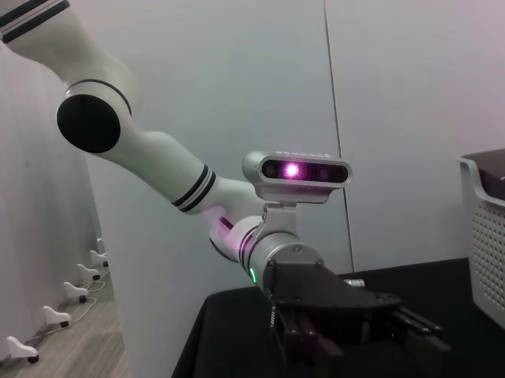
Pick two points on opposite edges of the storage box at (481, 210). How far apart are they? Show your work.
Actual span: about 19.2 cm
Opposite edges: (481, 152), (481, 309)
Span in pixels = 309 - 152 = 157 px
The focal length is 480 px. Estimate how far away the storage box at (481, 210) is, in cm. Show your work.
Depth = focal length * actual span / span in pixels = 480 * 19.2 / 157 = 58.7 cm
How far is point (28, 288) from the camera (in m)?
2.514
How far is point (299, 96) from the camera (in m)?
0.735
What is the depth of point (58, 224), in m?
3.016
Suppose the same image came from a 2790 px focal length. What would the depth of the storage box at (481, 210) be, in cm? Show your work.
Depth = focal length * actual span / span in pixels = 2790 * 19.2 / 157 = 341.2 cm
